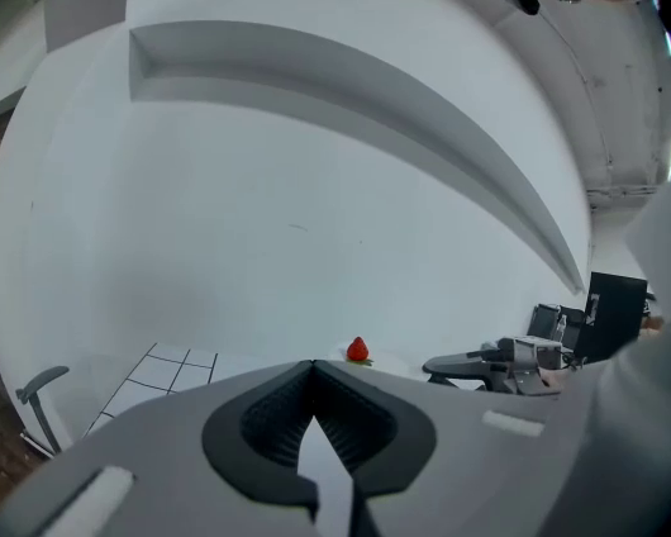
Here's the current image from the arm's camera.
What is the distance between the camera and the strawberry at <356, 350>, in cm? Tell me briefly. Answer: The strawberry at <356, 350> is at a depth of 27.3 cm.
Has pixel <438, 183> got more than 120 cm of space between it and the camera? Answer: No
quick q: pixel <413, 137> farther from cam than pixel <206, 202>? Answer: Yes
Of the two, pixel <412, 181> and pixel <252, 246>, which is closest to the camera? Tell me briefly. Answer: Between pixel <412, 181> and pixel <252, 246>, the one that comes first in depth is pixel <252, 246>.
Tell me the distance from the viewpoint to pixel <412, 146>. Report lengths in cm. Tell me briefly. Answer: Pixel <412, 146> sits 49.5 cm from the camera.
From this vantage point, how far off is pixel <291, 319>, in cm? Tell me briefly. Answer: The z-distance from the camera to pixel <291, 319> is 44.6 cm.
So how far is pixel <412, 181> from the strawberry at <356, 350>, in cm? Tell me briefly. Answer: Pixel <412, 181> and the strawberry at <356, 350> sit about 47.7 cm from each other.
